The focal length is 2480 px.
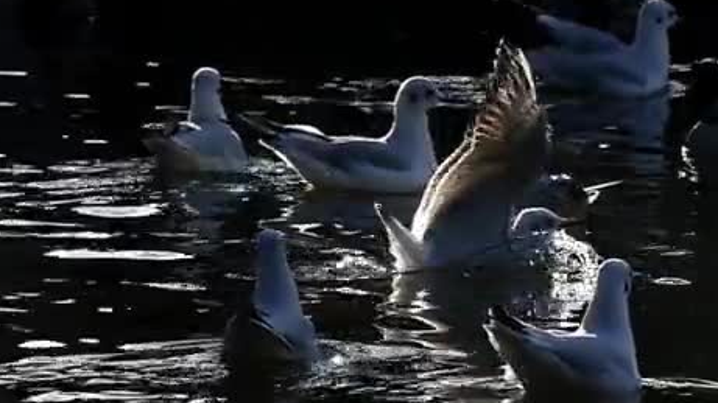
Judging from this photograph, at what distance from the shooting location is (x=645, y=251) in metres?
13.9

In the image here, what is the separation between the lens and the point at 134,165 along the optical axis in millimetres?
16982

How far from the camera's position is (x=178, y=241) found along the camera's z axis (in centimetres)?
1409

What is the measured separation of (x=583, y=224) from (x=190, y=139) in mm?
2955

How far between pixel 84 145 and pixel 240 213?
9.44 ft

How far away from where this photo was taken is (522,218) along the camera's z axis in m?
14.0

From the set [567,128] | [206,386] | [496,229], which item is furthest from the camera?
[567,128]

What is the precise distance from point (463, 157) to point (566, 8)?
14.1 metres

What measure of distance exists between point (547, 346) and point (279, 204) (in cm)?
590

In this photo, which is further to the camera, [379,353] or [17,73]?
[17,73]

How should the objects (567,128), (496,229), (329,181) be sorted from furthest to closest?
(567,128)
(329,181)
(496,229)

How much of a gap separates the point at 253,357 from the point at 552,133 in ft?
27.8

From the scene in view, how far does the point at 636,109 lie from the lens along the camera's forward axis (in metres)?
20.8

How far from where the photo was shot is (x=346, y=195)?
1608 centimetres

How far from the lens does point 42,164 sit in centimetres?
1685

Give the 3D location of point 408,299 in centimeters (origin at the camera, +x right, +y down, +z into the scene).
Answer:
(26, 50, 1271)

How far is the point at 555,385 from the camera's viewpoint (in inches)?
400

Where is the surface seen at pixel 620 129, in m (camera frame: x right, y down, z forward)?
(2.06, -0.56, 19.47)

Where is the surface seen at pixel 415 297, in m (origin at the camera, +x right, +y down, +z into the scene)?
(0.29, 0.50, 12.77)

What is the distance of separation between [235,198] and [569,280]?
3.16m

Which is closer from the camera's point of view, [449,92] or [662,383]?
[662,383]

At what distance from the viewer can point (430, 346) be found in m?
11.5

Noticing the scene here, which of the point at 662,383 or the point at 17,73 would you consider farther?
the point at 17,73
